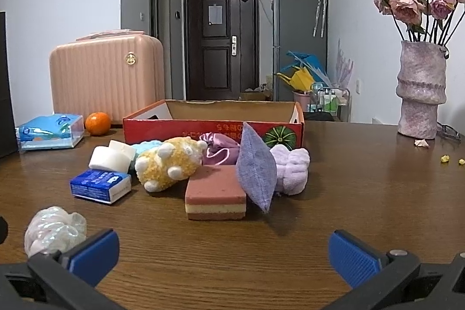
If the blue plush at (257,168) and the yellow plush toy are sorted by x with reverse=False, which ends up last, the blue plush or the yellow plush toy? the blue plush
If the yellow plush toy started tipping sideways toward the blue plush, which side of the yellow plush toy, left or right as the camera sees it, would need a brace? right
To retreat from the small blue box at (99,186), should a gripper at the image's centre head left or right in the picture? right
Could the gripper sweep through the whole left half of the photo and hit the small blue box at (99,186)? yes
